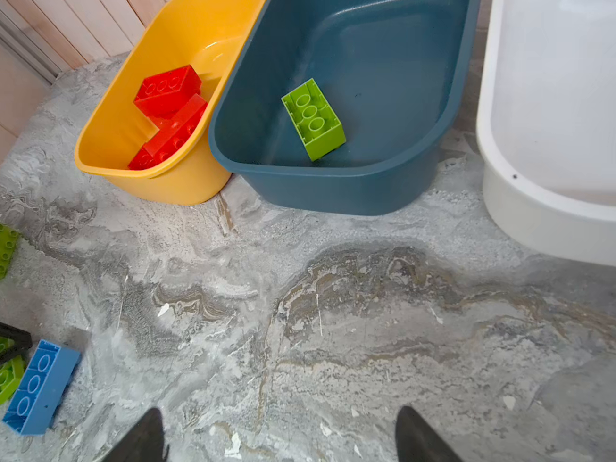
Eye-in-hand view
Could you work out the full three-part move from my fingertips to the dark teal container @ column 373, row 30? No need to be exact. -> 88 millimetres right / 126 millimetres up / 304 millimetres forward.
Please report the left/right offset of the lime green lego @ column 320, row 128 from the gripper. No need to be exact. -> 28 millimetres right.
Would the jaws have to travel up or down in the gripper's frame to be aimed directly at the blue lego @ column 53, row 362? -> Down.
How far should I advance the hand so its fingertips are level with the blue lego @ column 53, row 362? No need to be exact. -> Approximately 134 millimetres.
